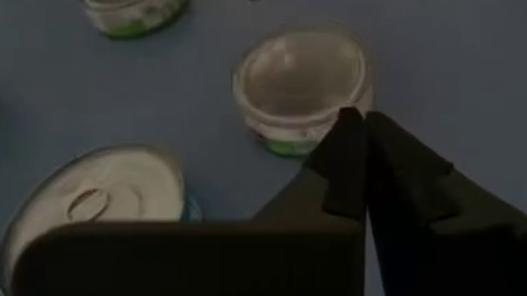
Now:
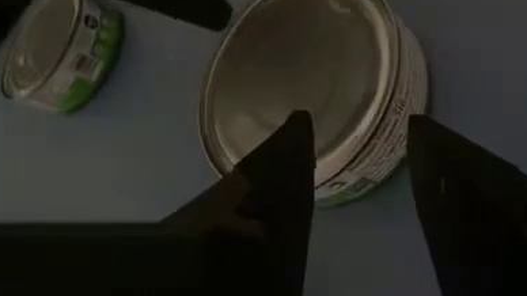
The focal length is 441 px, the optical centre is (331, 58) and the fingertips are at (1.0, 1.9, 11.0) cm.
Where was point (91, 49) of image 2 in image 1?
[162, 6]
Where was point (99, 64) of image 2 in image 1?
[159, 19]
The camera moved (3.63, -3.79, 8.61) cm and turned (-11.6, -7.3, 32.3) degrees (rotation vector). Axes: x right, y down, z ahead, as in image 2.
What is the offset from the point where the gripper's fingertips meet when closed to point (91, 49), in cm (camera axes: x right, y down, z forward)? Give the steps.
In image 1: (162, 6)
Lens distortion: small
Corrected for the turn = (162, 6) rotated by (11.6, 7.3, -32.3) degrees = (192, 4)
Disparity in x = 192 − 91 = 101 px
Pixels from centre = 192 − 331 = -139 px
Depth = (focal length × move right − pixels from centre × move ahead) / disparity = (441 × 3.63 − (-139) × 8.61) / 101 = (1600.83 − (-1196.79)) / 101 = 2797.62 / 101 = 27.7 cm
Right of the camera = (x − centre x) × depth / focal length = (91 − 331) × 27.7 / 441 = -15.1 cm
Down from the camera = (y − centre y) × depth / focal length = (49 − 58) × 27.7 / 441 = -0.6 cm
Offset = (right, down, depth) − fingertips = (-15.1, -0.6, 27.7) − (1.0, 1.9, 11.0) = (-16.1, -2.5, 16.7) cm
Would the fingertips close on that exact spot? no
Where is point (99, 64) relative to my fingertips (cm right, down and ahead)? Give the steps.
In image 1: (159, 19)
Lens distortion: small
Corrected for the turn = (159, 19) rotated by (11.6, 7.3, -32.3) degrees = (198, 17)
Disparity in x = 198 − 99 = 99 px
Pixels from centre = 198 − 331 = -133 px
Depth = (focal length × move right − pixels from centre × move ahead) / disparity = (441 × 3.63 − (-133) × 8.61) / 99 = (1600.83 − (-1145.13)) / 99 = 2745.96 / 99 = 27.7 cm
Right of the camera = (x − centre x) × depth / focal length = (99 − 331) × 27.7 / 441 = -14.6 cm
Down from the camera = (y − centre y) × depth / focal length = (64 − 58) × 27.7 / 441 = 0.4 cm
Offset = (right, down, depth) − fingertips = (-14.6, 0.4, 27.7) − (1.0, 1.9, 11.0) = (-15.6, -1.5, 16.7) cm
Would the fingertips close on that exact spot? no
